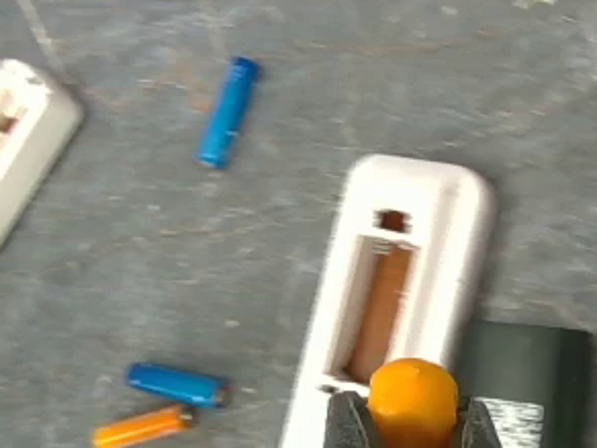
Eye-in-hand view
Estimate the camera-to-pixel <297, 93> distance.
30.4 cm

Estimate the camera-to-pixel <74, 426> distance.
33.2 cm

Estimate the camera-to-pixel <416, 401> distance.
12.3 cm

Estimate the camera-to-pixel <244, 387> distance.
28.9 cm

